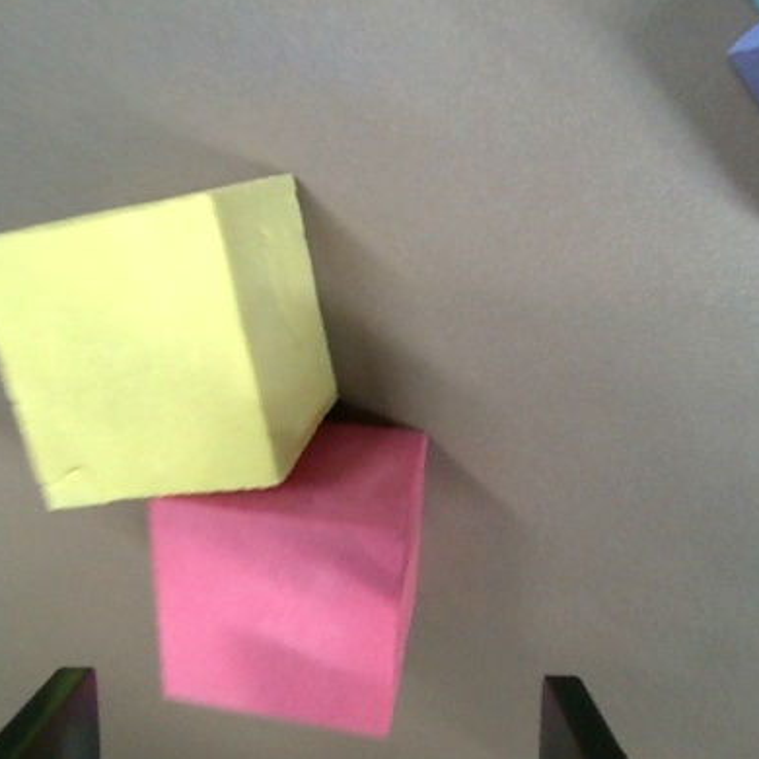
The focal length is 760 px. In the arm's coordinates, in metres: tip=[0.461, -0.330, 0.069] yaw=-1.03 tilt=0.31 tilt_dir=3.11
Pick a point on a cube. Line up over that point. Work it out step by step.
Cube: at (156, 327)
Where the gripper would land: (335, 671)
Error right in the image: about -0.034 m
Error up in the image: about 0.081 m
Image right, in the arm's axes = (cos(yaw), sin(yaw)) = (cos(-1.03), sin(-1.03)) = (0.515, -0.857)
Image up, in the arm's axes = (-sin(yaw), cos(yaw)) = (0.857, 0.515)
Move = error right * image right + error up * image up = -0.034 * (0.515, -0.857) + 0.081 * (0.857, 0.515) = (0.052, 0.071) m
New position = tip + move = (0.461, -0.330) + (0.052, 0.071) = (0.513, -0.259) m
Distance to move = sqrt(0.052^2 + 0.071^2) = 0.088 m
Lined up already (within 0.02 m)? 0.088 >= 0.02, so no
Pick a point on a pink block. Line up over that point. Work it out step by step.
Pink block: at (281, 584)
Where the gripper would land: (335, 671)
Error right in the image: about -0.011 m
Error up in the image: about 0.023 m
Image right, in the arm's axes = (cos(yaw), sin(yaw)) = (cos(-1.03), sin(-1.03)) = (0.515, -0.857)
Image up, in the arm's axes = (-sin(yaw), cos(yaw)) = (0.857, 0.515)
Move = error right * image right + error up * image up = -0.011 * (0.515, -0.857) + 0.023 * (0.857, 0.515) = (0.014, 0.021) m
New position = tip + move = (0.461, -0.330) + (0.014, 0.021) = (0.475, -0.309) m
Distance to move = sqrt(0.014^2 + 0.021^2) = 0.025 m
Lined up already (within 0.02 m)? 0.025 >= 0.02, so no
